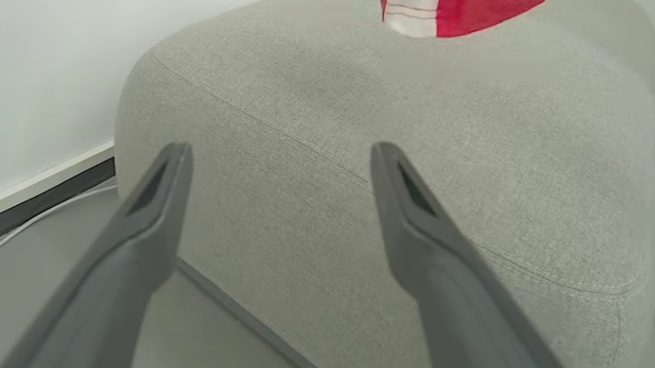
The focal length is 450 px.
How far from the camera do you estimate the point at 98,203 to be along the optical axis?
0.612m

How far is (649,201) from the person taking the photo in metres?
0.406

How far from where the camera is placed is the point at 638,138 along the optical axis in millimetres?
463

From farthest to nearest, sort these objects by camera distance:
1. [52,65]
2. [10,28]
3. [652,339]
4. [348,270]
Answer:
1. [652,339]
2. [52,65]
3. [10,28]
4. [348,270]

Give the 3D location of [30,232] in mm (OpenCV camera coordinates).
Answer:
(-388, 67, 545)

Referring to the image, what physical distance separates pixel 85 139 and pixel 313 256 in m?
0.413

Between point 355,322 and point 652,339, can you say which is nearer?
point 355,322

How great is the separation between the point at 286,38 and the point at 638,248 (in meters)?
0.343

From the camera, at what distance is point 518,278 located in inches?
12.73

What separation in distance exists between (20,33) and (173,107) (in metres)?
0.214

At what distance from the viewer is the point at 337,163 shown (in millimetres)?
359

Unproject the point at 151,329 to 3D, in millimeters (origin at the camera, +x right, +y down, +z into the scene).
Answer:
(-202, 167, 509)

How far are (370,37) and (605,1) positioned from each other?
22.46 inches

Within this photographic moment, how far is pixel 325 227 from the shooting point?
36.1 cm

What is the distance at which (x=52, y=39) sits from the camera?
1.537 feet

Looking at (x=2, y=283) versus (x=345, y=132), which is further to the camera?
(x=2, y=283)

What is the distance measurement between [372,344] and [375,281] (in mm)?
60

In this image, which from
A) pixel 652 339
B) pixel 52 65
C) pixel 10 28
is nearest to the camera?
pixel 10 28

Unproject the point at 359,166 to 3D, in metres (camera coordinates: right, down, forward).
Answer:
(0.024, -0.015, 0.357)

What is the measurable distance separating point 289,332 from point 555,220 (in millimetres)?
247

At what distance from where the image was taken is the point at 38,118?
1.669 feet

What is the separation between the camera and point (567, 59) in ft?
1.757
